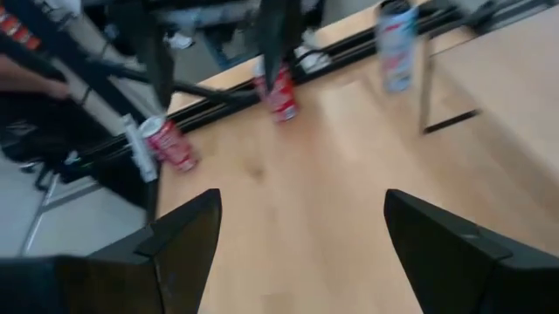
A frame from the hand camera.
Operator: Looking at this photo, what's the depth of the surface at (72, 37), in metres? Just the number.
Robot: 0.489
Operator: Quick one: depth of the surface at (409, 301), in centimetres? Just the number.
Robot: 33.7
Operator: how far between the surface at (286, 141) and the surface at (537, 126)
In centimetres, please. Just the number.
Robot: 37.3
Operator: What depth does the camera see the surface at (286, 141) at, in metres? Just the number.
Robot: 0.556
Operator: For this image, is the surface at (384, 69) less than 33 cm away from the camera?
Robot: No.
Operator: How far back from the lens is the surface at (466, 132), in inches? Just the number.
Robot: 17.3
